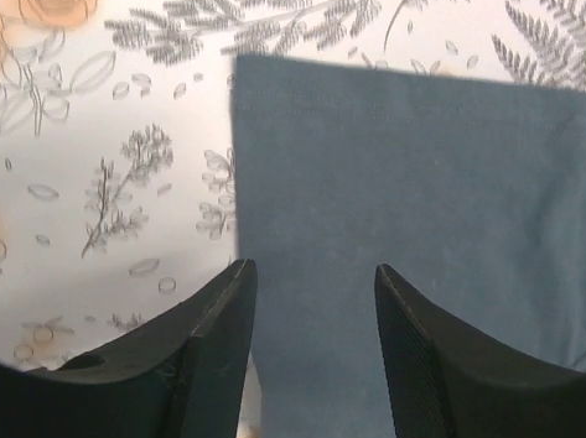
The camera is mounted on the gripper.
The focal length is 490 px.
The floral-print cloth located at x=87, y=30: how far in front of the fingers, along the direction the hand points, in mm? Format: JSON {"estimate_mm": 83}
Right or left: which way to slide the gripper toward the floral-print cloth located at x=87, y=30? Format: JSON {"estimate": "left"}
